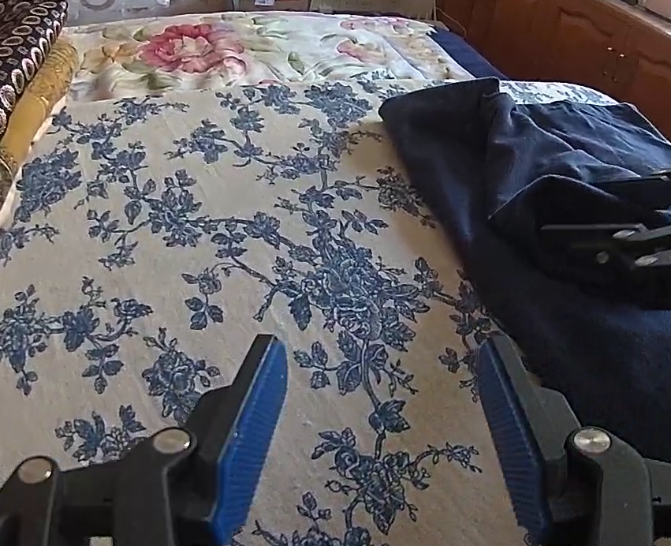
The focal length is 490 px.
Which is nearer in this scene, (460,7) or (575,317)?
(575,317)

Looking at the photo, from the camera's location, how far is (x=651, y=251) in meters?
0.158

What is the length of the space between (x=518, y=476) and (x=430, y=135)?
10.62 inches

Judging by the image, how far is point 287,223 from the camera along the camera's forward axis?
0.855ft

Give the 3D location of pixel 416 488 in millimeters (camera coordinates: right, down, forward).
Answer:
(28, 80, 166)

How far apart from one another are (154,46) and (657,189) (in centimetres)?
114.0

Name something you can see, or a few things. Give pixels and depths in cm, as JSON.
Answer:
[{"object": "bare blue-flowered bedspread", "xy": [154, 237], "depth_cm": 24.4}, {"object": "pink-flowered quilt", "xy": [232, 47], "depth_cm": 106.0}, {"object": "cluttered wooden cabinet", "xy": [587, 31], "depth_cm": 130.8}, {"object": "dark navy garment", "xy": [548, 142], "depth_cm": 29.3}]

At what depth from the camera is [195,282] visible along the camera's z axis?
0.226 m

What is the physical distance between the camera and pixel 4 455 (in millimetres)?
151

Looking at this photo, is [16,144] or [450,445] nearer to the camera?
[450,445]

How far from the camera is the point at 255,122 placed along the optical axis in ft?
1.095

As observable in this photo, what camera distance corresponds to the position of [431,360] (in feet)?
0.680

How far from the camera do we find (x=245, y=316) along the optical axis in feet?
0.709

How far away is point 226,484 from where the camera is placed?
0.075 m

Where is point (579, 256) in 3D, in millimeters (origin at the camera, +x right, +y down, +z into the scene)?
(108, -5, 196)

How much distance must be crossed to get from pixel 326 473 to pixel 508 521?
0.230ft

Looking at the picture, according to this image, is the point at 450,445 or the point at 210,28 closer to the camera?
the point at 450,445

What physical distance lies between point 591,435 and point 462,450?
0.113 meters
